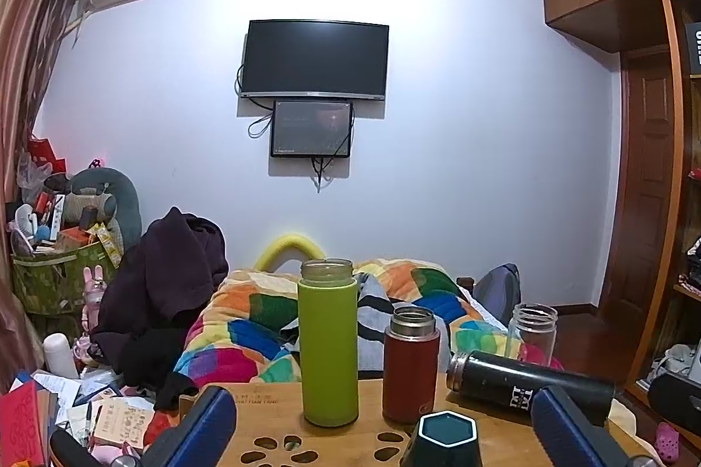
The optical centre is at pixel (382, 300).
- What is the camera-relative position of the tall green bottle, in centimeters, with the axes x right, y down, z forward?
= (-5.5, 0.0, 33.7)
